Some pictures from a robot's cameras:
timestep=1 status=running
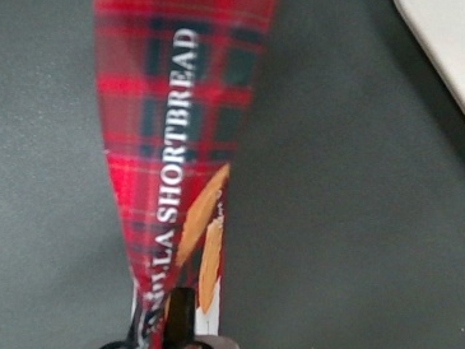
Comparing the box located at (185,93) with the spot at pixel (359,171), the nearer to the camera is the box located at (185,93).
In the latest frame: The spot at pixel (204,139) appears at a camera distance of 11.3 cm.
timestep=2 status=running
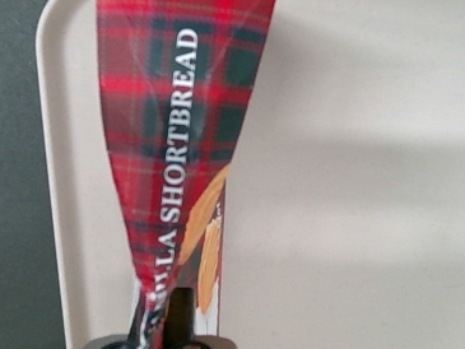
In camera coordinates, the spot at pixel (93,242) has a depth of 23.6 cm.
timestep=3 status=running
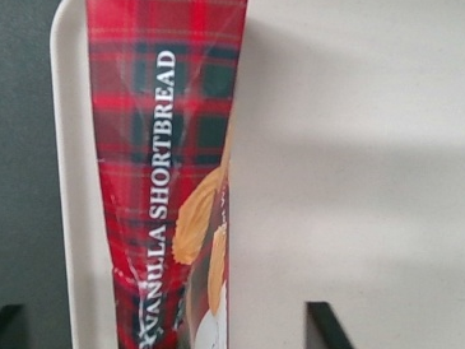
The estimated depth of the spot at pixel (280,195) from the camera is 23.5 cm.
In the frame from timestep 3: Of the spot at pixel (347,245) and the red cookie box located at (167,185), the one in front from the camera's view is the red cookie box located at (167,185).
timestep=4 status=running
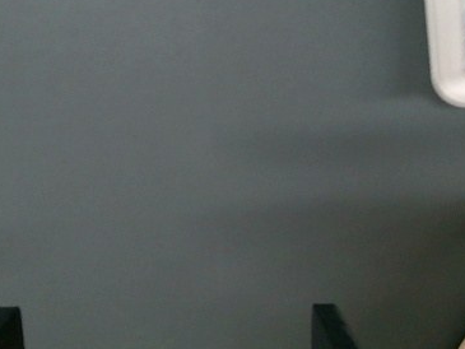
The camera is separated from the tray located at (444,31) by 46.0 cm.
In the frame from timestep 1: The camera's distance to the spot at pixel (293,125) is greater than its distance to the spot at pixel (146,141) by 10.5 cm.
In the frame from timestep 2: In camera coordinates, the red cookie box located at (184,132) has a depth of 10.9 cm.
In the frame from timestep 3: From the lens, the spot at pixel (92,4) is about 11.3 cm away.
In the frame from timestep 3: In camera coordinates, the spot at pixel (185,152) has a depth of 11.8 cm.
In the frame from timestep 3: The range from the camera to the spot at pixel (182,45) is 11.2 cm.
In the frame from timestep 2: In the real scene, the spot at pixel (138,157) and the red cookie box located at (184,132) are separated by 1.2 cm, point to point.
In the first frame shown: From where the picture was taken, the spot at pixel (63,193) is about 20.8 cm away.
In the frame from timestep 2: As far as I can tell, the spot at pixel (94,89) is 22.2 cm from the camera.
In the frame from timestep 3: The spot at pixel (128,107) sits 11.4 cm from the camera.
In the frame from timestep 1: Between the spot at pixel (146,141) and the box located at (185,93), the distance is 1.4 cm.
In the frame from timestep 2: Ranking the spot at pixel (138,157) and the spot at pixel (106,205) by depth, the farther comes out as the spot at pixel (106,205).
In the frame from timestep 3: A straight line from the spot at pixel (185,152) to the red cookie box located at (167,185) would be 0.9 cm long.
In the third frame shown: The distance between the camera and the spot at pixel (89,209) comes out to 22.6 cm.
